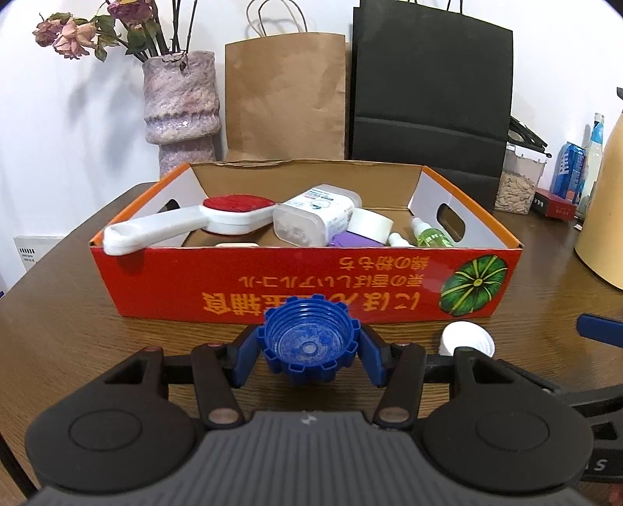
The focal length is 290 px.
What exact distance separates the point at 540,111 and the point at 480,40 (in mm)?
266

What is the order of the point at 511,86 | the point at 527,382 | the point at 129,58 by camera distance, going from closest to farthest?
the point at 527,382, the point at 511,86, the point at 129,58

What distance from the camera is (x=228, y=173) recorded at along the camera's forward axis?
368 mm

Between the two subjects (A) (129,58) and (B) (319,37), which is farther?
(A) (129,58)

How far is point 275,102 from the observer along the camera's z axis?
1.333 ft

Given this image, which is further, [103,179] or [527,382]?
[103,179]

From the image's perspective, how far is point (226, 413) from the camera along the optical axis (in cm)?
6.0

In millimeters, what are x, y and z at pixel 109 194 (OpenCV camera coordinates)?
(-490, -158, 576)

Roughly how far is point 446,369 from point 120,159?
0.700 m

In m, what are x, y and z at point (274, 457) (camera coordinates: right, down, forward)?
(-0.007, 0.038, 0.046)

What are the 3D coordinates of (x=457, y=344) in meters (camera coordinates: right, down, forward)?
(0.100, 0.058, 0.174)

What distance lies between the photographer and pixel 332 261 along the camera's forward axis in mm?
175

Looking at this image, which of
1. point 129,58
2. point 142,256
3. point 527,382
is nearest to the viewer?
point 527,382

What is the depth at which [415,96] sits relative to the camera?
0.349 m

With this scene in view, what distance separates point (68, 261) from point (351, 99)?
0.453 m

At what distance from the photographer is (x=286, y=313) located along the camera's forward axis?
155mm

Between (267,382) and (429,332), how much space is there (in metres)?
0.125

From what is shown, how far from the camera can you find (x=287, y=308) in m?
0.157

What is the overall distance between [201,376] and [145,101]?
0.467 metres

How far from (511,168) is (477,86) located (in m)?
0.154

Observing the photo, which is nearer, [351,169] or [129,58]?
[351,169]

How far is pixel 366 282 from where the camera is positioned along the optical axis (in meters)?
0.186

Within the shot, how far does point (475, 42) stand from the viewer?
0.944 ft
